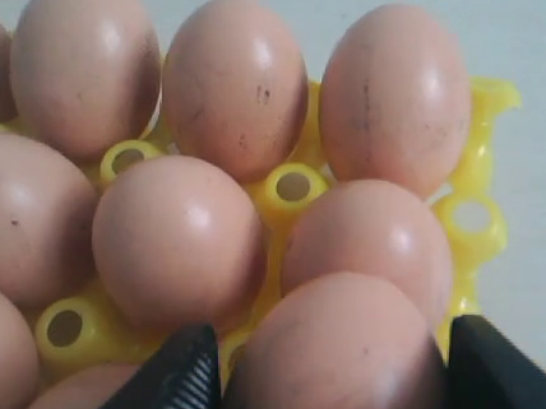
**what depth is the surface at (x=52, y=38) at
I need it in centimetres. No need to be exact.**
about 17 centimetres

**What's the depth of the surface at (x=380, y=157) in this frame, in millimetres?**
about 153 millimetres

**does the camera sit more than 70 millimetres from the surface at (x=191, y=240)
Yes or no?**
yes

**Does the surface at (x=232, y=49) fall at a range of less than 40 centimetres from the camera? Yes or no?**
yes

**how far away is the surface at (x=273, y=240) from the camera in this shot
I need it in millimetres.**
about 163 millimetres

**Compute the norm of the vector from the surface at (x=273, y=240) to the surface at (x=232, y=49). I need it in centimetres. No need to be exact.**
about 5 centimetres

